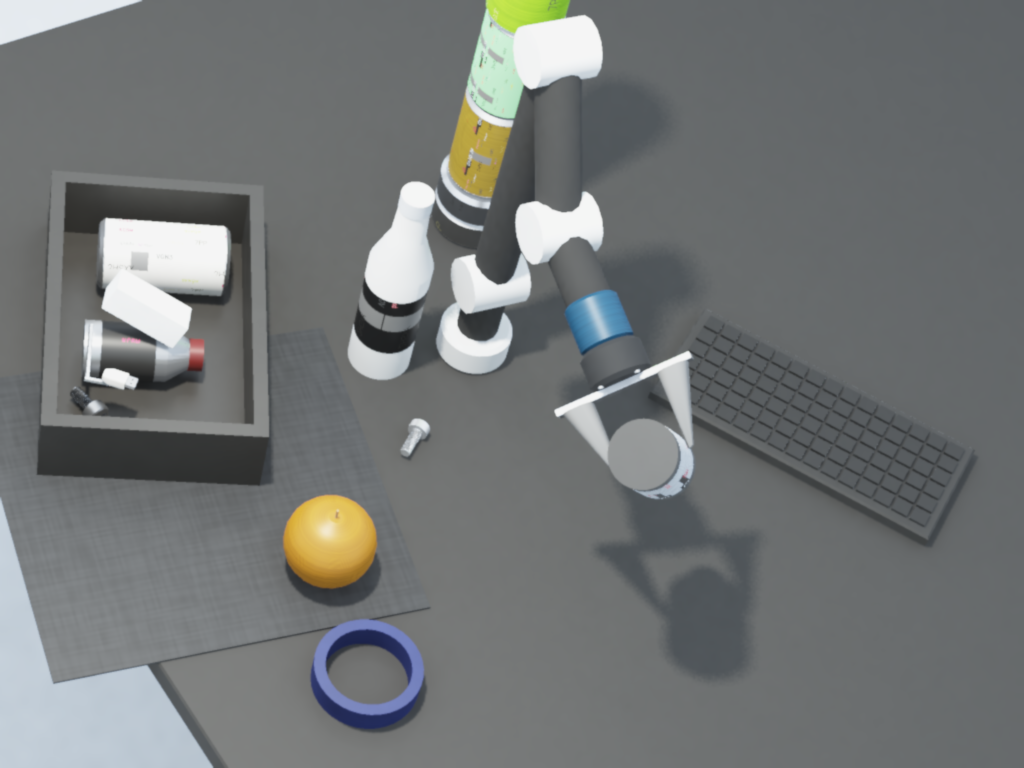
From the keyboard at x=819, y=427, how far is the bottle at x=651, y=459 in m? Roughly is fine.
0.4

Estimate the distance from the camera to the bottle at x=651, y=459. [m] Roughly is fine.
2.1

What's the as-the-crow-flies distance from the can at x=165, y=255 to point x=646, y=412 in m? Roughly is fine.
0.5

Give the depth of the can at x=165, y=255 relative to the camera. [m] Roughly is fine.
2.4

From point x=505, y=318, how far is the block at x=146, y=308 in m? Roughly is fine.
0.4

